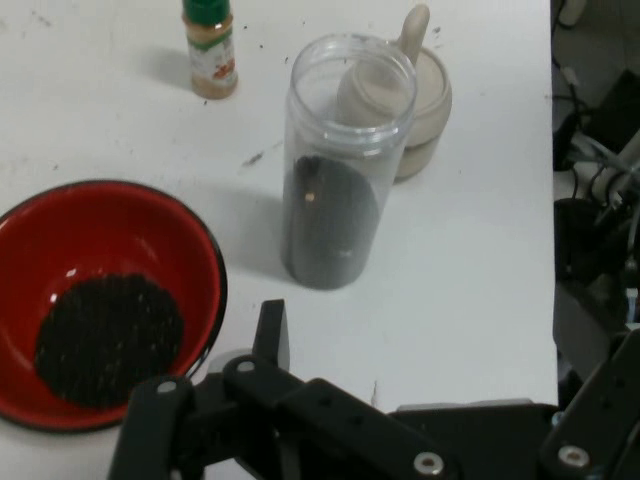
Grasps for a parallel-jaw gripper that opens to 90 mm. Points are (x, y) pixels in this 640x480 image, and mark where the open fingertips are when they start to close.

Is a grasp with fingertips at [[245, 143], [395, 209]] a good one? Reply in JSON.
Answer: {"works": false, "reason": "slips"}

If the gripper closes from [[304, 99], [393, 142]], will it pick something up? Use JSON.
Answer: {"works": false, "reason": "too_narrow"}

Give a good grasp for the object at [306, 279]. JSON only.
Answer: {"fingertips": [[267, 108], [428, 138]]}

